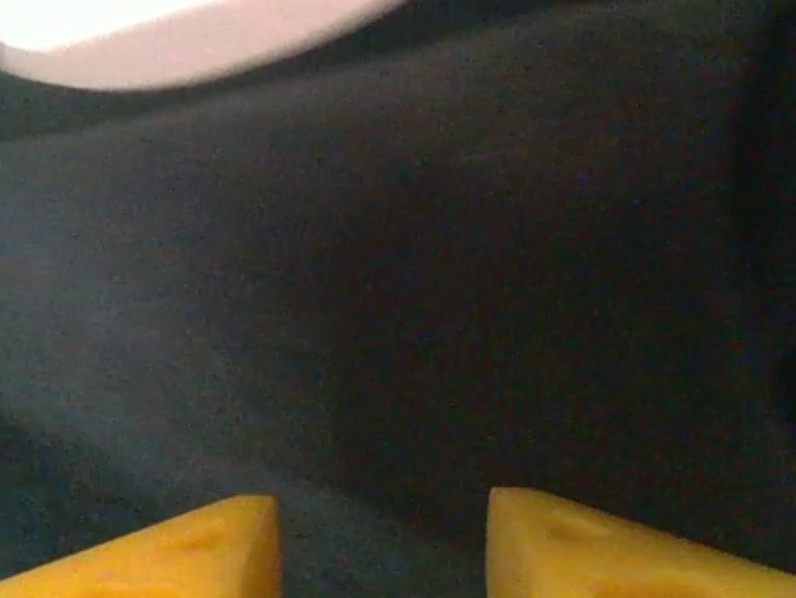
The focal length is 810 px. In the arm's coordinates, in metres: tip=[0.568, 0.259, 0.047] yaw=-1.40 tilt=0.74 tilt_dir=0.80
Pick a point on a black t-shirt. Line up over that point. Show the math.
Black t-shirt: pixel (639, 238)
Where the gripper would land: (425, 512)
Error right in the picture: about 0.028 m
Error up in the picture: about 0.034 m
Picture right, in the arm's axes = (cos(yaw), sin(yaw)) = (cos(-1.40), sin(-1.40)) = (0.170, -0.985)
Picture up, in the arm's axes = (-sin(yaw), cos(yaw)) = (0.985, 0.170)
Move = error right * picture right + error up * picture up = 0.028 * (0.170, -0.985) + 0.034 * (0.985, 0.170) = (0.038, -0.022) m
Target = tip + move = (0.568, 0.259) + (0.038, -0.022) = (0.606, 0.237) m
Length of the move = sqrt(0.038^2 + (-0.022)^2) = 0.044 m
Lined up already (within 0.02 m)? 0.044 >= 0.02, so no
